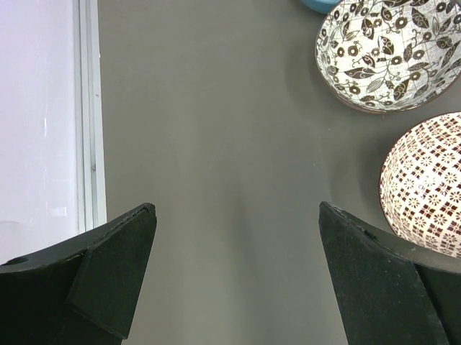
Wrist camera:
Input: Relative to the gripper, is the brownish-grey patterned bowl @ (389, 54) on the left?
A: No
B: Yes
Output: A
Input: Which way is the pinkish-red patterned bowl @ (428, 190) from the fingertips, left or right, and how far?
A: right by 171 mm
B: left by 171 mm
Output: A
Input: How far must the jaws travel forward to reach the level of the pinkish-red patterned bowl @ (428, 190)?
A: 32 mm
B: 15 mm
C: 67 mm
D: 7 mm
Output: C
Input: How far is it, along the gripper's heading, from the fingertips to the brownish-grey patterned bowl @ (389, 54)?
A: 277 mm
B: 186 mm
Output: B
